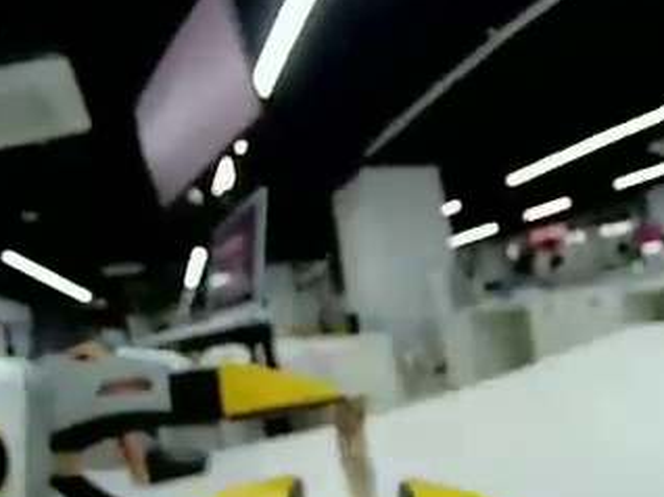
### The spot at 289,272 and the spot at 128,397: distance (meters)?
~4.898 meters

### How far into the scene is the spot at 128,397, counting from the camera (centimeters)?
~16.3 centimeters

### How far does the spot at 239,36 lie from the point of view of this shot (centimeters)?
~75.7 centimeters

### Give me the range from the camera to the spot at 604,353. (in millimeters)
~707 millimeters

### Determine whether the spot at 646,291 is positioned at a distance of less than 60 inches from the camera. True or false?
False

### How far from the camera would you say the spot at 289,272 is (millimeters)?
~5041 millimeters

